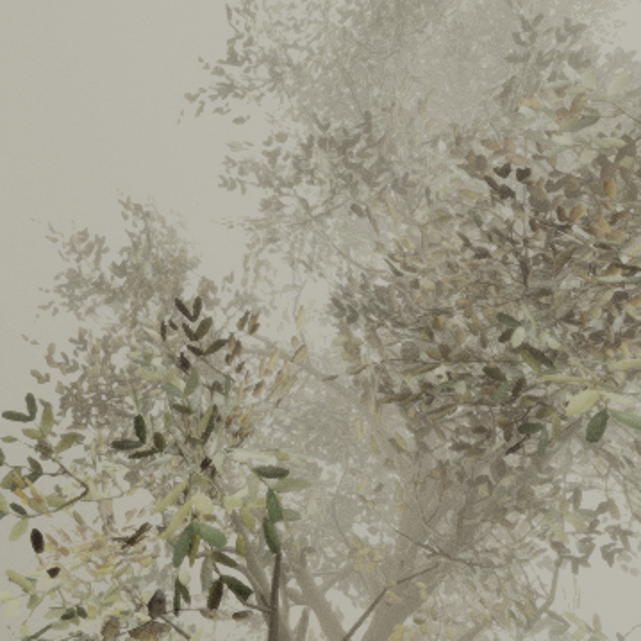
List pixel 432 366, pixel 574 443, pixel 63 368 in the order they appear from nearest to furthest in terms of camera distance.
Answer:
pixel 432 366, pixel 63 368, pixel 574 443

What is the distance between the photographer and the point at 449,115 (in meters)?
10.1

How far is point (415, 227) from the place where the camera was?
7553mm

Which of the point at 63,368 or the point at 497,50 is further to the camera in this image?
the point at 497,50

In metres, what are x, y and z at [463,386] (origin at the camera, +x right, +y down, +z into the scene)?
(0.81, 0.37, 3.59)

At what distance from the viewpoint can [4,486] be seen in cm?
361

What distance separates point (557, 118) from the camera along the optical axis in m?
4.29

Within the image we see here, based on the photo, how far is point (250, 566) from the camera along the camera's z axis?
6.37 meters

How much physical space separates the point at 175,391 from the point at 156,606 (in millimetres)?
1051

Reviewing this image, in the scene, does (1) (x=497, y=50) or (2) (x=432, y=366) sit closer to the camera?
(2) (x=432, y=366)

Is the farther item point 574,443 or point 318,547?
point 574,443

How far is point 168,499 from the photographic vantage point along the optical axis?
2404 millimetres

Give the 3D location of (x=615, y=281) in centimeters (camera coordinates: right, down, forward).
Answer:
(147, -22, 316)

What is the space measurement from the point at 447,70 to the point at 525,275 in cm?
791

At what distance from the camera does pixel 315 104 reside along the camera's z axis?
11.0 m

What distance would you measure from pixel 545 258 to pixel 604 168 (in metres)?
1.14

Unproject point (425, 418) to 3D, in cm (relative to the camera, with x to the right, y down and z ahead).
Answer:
(93, 89, 564)

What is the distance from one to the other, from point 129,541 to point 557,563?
14.8 ft

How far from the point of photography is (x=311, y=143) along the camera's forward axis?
257 inches

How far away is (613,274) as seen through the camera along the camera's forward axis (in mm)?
3134

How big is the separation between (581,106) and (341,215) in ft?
28.7

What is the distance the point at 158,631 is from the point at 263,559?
469cm

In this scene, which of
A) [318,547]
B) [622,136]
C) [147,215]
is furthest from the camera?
[318,547]
